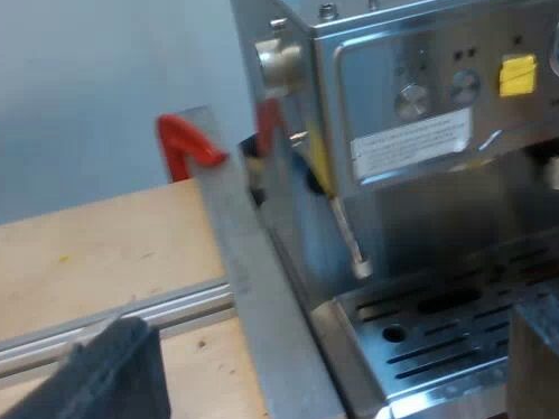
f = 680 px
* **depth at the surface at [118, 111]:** 1.282m
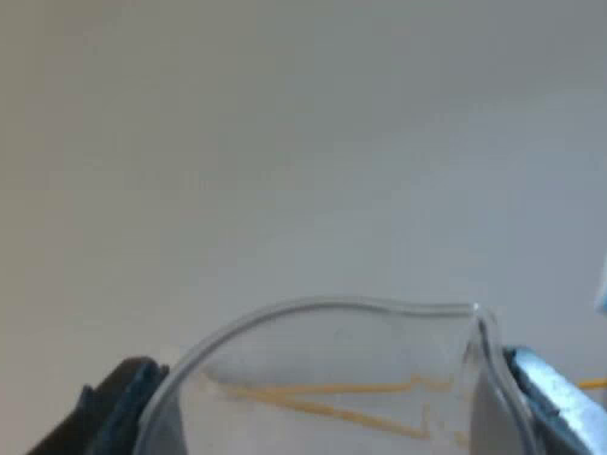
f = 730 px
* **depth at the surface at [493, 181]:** 0.905m
